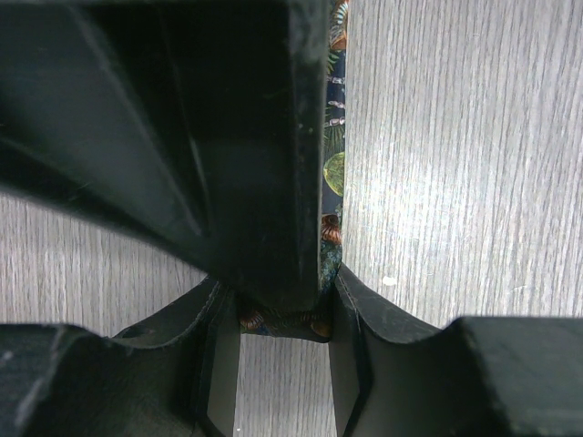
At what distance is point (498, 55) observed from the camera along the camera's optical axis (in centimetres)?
14.2

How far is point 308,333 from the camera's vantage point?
0.371 ft

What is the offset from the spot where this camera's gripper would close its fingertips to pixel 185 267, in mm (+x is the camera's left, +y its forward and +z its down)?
(43, 6, 2)

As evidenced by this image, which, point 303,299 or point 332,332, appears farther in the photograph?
point 332,332

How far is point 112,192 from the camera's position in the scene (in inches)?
2.63

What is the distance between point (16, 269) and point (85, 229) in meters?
0.037

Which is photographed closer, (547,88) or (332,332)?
(332,332)

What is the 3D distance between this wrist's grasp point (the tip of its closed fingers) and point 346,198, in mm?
38

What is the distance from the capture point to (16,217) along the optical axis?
6.09 inches

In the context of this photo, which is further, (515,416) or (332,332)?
(332,332)

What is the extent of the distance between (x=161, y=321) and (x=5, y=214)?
125 mm

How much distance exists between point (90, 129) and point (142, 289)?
0.362 feet

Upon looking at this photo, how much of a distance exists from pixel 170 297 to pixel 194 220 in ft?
0.313

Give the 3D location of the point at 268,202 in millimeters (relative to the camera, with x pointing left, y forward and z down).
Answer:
(5, 69, -3)

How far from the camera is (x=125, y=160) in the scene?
0.211ft

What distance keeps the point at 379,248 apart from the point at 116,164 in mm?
113

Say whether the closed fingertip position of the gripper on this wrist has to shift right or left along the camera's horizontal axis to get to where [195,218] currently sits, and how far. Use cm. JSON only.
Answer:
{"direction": "left", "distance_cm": 1.6}

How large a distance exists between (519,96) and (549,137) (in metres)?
0.021

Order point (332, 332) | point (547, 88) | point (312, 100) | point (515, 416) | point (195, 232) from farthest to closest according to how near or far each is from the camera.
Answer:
point (547, 88) > point (332, 332) > point (195, 232) > point (312, 100) > point (515, 416)

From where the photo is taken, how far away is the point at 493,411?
0.106ft

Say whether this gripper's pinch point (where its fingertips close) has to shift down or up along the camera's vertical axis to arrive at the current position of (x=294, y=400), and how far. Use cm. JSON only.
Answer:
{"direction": "down", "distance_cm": 6.2}

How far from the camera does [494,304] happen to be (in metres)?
0.153

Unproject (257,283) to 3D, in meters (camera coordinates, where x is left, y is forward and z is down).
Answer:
(0.009, 0.088, 0.016)

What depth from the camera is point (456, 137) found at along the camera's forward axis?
14.6cm

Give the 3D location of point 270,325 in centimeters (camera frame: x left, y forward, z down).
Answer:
(0.7, 11.3, 3.3)

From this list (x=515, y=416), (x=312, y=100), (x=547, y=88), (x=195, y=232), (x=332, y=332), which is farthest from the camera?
(x=547, y=88)

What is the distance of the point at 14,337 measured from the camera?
1.30 inches
